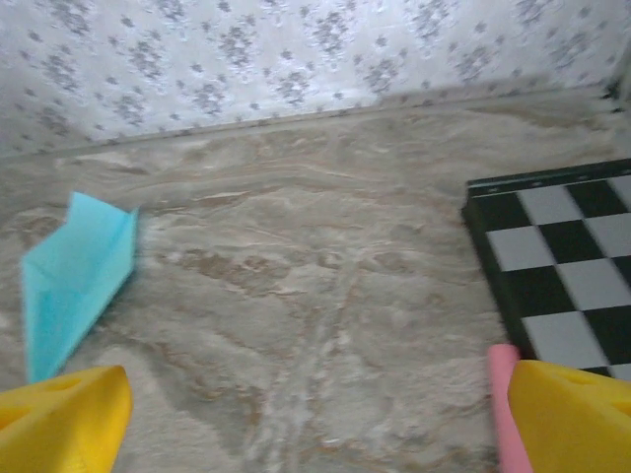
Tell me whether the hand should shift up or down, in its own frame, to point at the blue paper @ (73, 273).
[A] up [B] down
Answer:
B
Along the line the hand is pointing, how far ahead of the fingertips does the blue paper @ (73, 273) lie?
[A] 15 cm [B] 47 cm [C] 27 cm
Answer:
C
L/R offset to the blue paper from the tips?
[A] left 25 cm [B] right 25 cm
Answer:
A
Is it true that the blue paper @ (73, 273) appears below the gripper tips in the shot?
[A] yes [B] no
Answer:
B
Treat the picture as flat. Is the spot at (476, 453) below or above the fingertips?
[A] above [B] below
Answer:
B
